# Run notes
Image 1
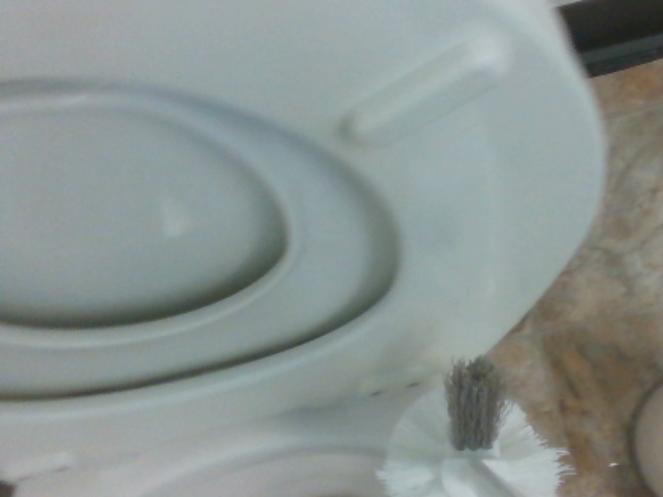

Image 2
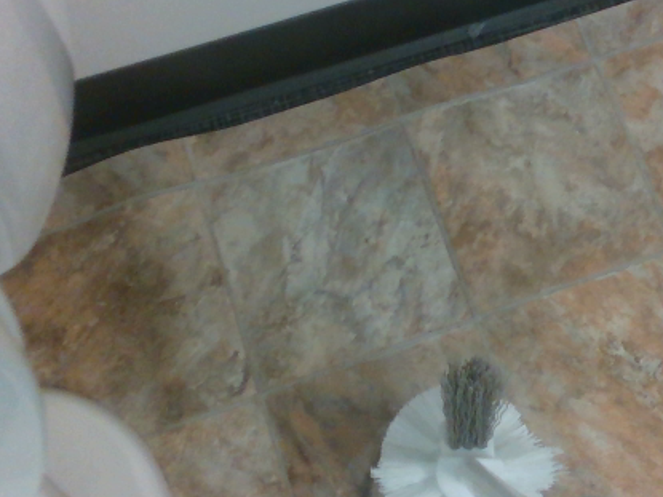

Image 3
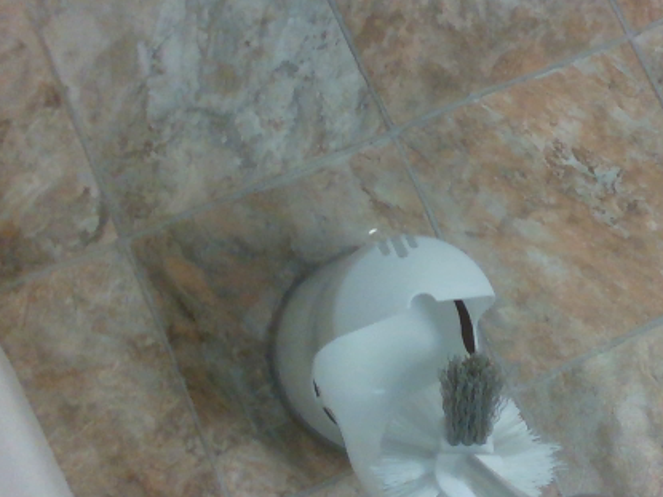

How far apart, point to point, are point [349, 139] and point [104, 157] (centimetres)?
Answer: 16.8cm
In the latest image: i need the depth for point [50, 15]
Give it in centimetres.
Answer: 68.9cm
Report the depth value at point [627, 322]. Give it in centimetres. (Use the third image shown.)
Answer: 67.0cm
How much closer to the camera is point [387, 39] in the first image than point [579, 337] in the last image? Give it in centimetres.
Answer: 39.7cm
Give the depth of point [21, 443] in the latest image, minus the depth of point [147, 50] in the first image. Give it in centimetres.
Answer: 35.2cm
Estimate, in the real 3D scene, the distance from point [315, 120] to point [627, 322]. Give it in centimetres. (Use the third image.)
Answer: 26.1cm
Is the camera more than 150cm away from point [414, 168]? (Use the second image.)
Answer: nope
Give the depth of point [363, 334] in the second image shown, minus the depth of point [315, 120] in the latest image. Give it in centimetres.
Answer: 17.6cm
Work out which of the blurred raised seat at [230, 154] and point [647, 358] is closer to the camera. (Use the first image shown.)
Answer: the blurred raised seat at [230, 154]
